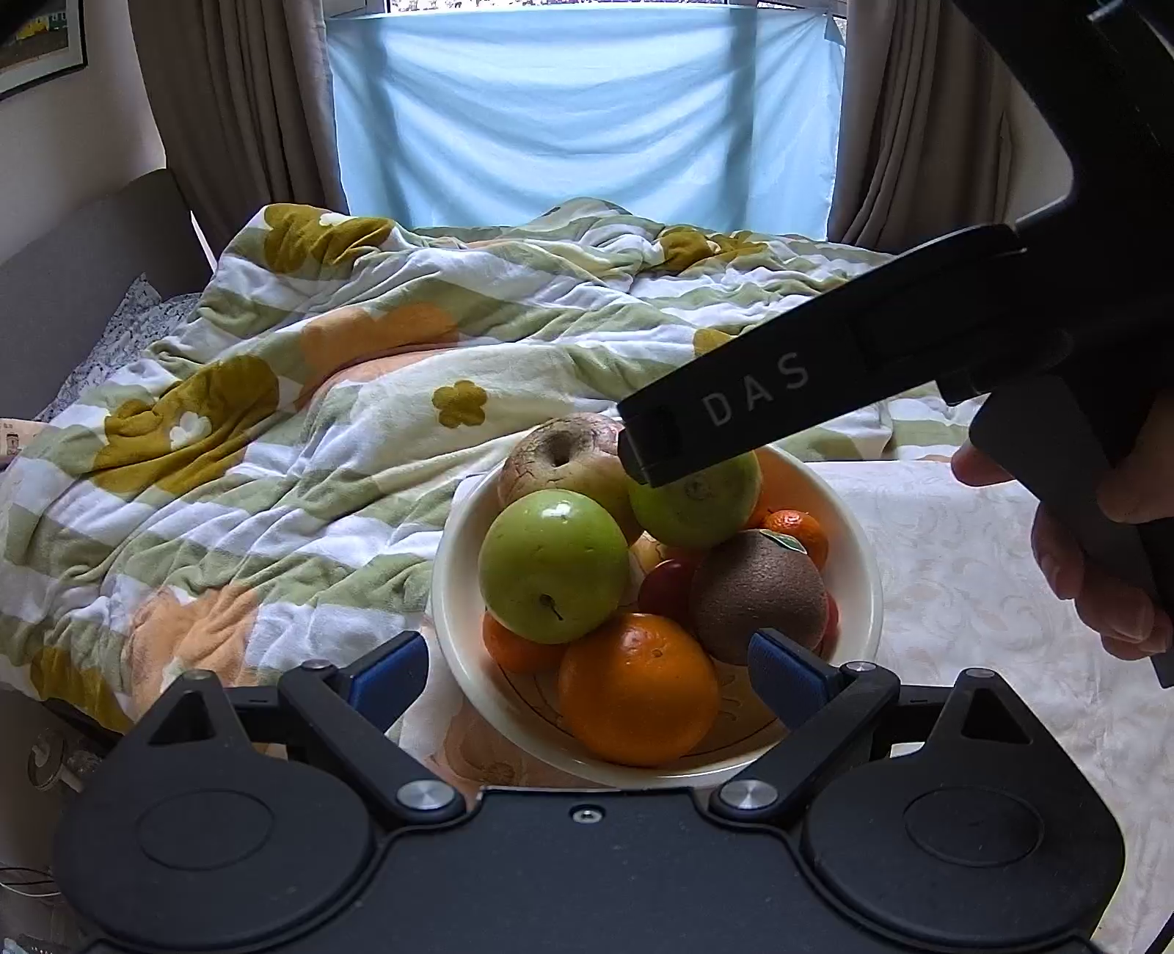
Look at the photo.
Measured across, the small green apple located at (552, 564) comes to 50 mm.
In camera coordinates, the white bowl has a depth of 192 mm.
